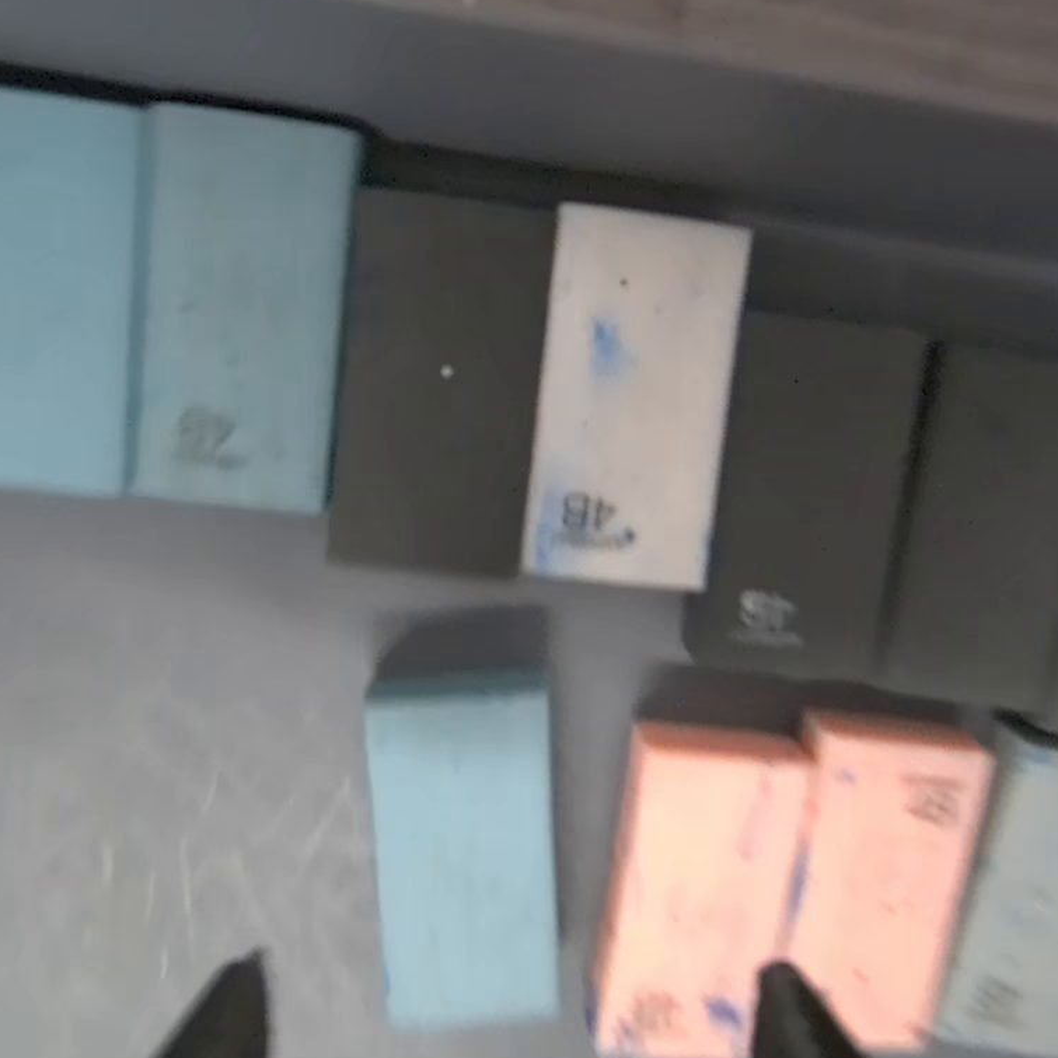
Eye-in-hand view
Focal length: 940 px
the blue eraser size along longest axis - 4.6 cm
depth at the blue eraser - 12.7 cm
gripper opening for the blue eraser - 2.4 cm
